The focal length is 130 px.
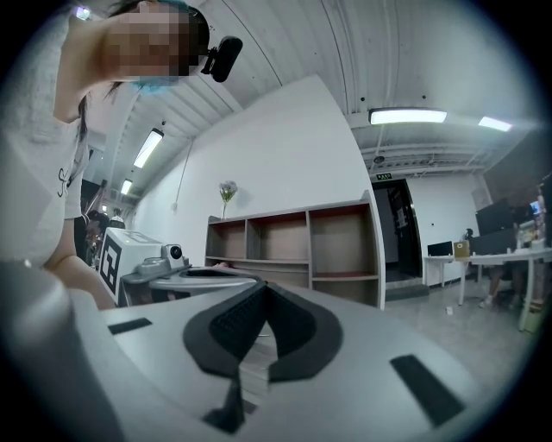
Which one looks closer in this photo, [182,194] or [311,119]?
[311,119]

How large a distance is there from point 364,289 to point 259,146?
3.787ft

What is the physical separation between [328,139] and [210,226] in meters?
0.946

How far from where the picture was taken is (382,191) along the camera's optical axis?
8.692 ft

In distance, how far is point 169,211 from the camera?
1.521 m

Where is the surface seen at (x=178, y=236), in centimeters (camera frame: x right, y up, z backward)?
(-101.7, -17.2, -125.2)

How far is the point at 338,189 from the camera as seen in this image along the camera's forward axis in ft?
2.068

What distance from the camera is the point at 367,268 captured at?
47.5 cm

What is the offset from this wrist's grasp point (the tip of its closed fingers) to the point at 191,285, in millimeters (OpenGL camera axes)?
(-58, 1, 17)

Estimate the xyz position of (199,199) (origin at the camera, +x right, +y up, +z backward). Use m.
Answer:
(-0.709, 0.212, -1.182)

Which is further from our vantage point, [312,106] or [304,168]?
[312,106]

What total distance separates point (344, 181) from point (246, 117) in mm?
1261

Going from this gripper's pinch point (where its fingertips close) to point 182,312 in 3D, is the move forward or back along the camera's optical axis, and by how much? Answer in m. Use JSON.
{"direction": "back", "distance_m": 0.057}

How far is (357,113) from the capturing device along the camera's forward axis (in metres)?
1.364

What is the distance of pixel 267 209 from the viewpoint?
0.798 m

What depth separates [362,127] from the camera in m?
1.472

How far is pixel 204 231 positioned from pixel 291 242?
771 mm

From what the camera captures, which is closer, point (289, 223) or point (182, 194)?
point (289, 223)

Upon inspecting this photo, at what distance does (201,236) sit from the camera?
1.050 m

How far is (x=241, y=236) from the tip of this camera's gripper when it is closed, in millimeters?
736

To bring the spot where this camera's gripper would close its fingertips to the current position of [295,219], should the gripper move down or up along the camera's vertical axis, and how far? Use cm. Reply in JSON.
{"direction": "up", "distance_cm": 6.1}

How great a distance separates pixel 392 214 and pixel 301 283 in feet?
11.009

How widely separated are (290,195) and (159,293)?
2.394 ft

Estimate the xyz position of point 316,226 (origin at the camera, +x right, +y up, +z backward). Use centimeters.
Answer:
(22.3, -2.6, -61.8)

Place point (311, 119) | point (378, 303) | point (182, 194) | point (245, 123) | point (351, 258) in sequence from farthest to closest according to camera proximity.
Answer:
1. point (182, 194)
2. point (245, 123)
3. point (311, 119)
4. point (351, 258)
5. point (378, 303)

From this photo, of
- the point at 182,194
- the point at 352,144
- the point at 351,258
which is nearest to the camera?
the point at 351,258

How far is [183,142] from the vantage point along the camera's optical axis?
5.958ft
